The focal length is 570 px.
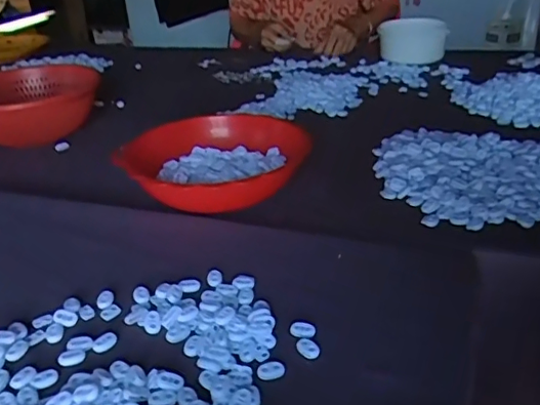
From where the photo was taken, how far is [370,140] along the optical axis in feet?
3.431

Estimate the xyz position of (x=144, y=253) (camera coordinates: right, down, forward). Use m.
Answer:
(-0.141, 0.058, 0.643)

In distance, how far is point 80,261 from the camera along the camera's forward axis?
63.4cm

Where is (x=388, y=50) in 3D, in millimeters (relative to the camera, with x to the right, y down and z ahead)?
(306, -390, 1469)

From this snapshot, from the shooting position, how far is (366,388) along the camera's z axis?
456 mm

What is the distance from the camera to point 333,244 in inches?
25.29

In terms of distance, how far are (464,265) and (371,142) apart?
0.462m

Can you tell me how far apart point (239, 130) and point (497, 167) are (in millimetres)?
361

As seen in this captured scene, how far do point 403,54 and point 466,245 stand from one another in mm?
933

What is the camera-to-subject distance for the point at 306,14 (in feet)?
4.874

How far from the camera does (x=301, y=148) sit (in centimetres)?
81.1

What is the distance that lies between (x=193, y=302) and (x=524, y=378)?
403 mm

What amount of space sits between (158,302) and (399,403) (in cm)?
24.6

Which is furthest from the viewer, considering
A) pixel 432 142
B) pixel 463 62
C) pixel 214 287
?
pixel 463 62

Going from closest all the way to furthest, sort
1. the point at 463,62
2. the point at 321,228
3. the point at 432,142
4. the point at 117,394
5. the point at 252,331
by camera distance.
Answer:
1. the point at 117,394
2. the point at 252,331
3. the point at 321,228
4. the point at 432,142
5. the point at 463,62

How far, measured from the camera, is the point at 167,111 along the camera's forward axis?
1470 mm

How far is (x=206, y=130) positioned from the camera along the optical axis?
32.92 inches

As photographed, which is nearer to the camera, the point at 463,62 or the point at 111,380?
the point at 111,380

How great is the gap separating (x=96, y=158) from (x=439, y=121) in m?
0.630

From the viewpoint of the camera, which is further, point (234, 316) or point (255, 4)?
point (255, 4)

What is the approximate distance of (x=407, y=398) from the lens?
438mm

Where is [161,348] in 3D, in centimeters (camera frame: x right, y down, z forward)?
(-9.7, 13.0, 51.0)
